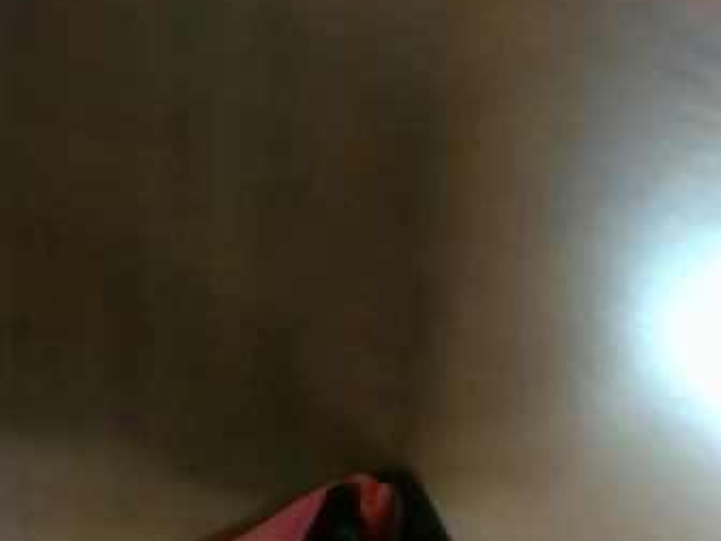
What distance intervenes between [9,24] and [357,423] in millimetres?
63

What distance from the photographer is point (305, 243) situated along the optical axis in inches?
3.28

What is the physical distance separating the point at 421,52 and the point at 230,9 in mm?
21

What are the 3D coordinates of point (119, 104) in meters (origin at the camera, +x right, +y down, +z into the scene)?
(-0.028, -0.019, 0.080)

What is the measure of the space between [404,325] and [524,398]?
0.71 inches

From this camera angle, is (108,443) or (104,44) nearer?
(104,44)

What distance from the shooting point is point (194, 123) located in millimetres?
80

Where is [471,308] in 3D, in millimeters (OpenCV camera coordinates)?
(13, 5, 84)

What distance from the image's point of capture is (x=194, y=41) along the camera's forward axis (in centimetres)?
7.7

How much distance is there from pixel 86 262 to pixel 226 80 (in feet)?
0.099

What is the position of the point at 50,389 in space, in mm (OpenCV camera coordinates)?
(-43, 16, 96)

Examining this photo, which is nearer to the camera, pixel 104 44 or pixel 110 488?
pixel 104 44

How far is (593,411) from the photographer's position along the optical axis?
0.086 meters

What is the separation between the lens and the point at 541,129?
0.246ft

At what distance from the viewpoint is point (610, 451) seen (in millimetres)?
88

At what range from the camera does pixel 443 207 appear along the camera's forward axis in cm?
7.9

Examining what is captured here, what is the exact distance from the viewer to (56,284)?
3.54 inches

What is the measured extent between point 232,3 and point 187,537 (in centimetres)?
7.4

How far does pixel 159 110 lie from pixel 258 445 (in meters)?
0.046

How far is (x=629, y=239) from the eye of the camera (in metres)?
0.078
